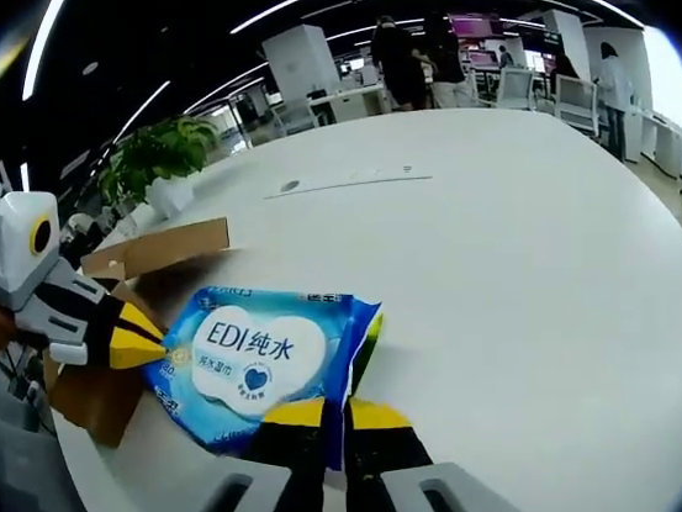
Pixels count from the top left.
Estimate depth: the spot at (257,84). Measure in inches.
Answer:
187.7in
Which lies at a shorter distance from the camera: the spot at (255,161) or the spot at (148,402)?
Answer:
the spot at (148,402)
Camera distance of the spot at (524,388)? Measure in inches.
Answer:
4.4in
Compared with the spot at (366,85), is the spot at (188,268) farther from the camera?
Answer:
no
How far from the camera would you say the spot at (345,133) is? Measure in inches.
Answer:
28.2in
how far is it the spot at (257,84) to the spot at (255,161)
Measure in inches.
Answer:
220.0in
